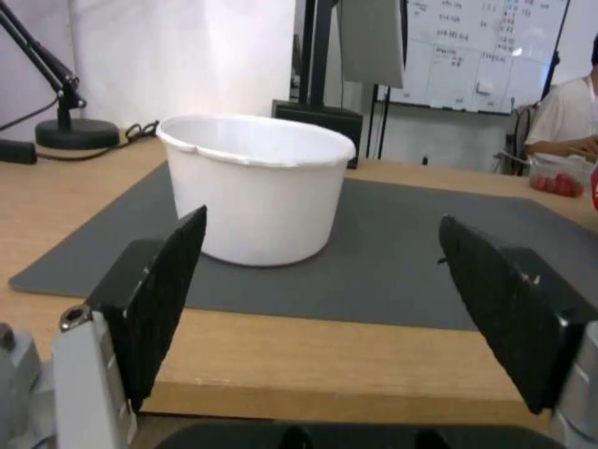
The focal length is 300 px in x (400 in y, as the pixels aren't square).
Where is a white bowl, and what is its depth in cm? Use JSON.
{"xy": [266, 176], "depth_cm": 26.6}
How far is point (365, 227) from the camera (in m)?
0.43
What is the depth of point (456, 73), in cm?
270.3
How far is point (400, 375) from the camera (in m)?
0.22
